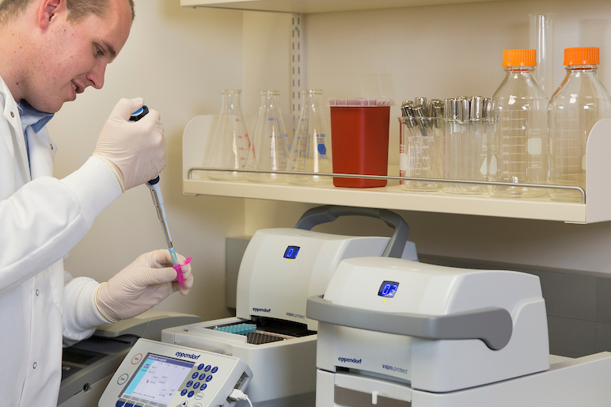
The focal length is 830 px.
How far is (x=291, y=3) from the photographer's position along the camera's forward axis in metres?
1.95

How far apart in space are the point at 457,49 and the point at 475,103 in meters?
0.45

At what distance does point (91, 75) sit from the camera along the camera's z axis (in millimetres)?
1415

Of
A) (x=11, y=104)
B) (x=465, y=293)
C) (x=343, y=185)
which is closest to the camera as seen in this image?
(x=465, y=293)

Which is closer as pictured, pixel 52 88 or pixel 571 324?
pixel 52 88

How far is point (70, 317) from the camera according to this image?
167cm

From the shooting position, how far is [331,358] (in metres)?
1.23

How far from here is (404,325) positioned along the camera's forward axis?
110 cm

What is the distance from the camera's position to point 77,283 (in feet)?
5.64

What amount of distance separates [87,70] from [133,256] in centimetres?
85

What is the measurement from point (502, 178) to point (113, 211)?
1.02m

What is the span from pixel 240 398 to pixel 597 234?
0.88 m

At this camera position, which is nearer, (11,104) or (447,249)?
(11,104)

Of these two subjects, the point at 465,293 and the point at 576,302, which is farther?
the point at 576,302

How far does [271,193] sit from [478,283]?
774 millimetres

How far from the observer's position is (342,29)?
218cm

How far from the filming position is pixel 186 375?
1.41 metres

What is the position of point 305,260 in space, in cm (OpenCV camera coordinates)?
(0, 11, 157)

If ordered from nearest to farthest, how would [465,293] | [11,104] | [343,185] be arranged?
[465,293] < [11,104] < [343,185]

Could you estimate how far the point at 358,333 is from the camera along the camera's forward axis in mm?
1190

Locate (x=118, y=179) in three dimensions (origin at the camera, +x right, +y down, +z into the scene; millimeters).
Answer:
(-294, -38, 1296)

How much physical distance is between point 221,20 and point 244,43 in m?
0.10

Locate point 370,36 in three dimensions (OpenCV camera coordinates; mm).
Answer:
(167, -426, 2122)
